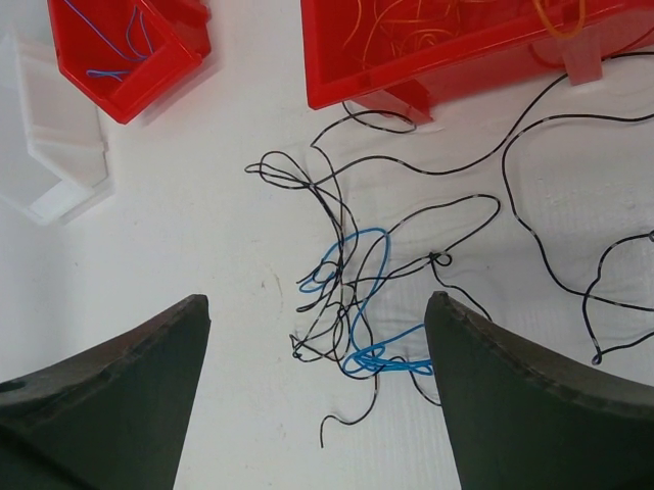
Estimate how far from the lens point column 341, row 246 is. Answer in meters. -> 0.314 m.
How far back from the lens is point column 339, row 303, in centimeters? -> 31.7 cm.
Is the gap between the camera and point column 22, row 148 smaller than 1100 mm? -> Yes.
